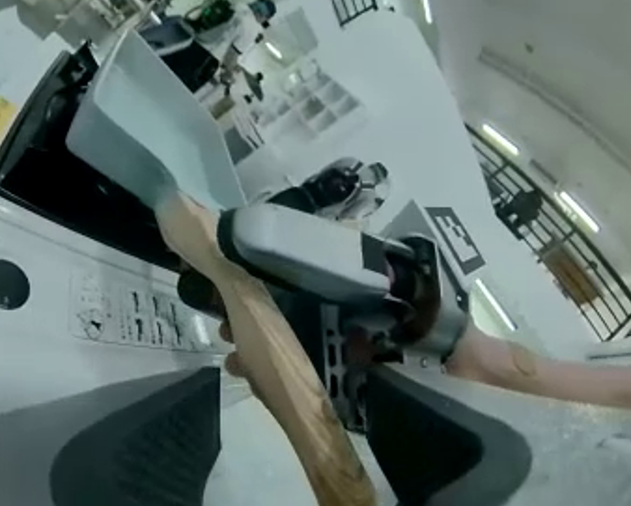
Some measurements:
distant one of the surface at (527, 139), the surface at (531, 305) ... the surface at (527, 139)
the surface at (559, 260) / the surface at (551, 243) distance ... 0.25m
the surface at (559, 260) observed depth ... 3.23m
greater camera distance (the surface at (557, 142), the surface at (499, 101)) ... the surface at (499, 101)
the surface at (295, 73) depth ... 3.44m
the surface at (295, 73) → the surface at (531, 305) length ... 4.67m
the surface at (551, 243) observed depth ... 3.31m
